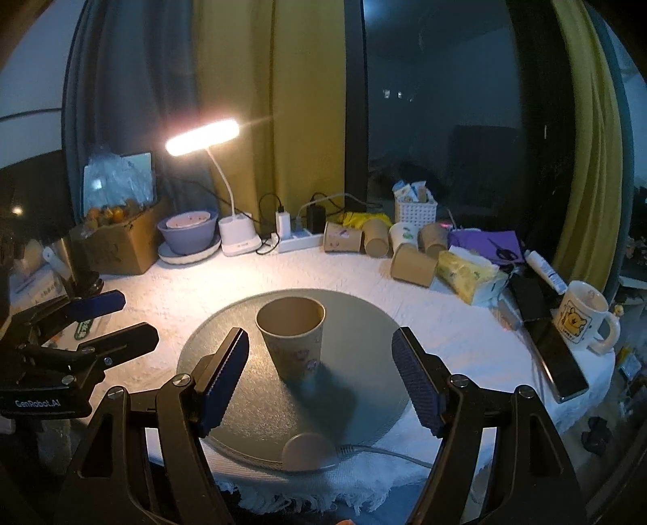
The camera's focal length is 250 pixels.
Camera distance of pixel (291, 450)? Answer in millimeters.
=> 183mm.
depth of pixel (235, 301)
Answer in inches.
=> 16.3in.
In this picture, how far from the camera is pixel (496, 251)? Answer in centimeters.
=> 47.9cm.
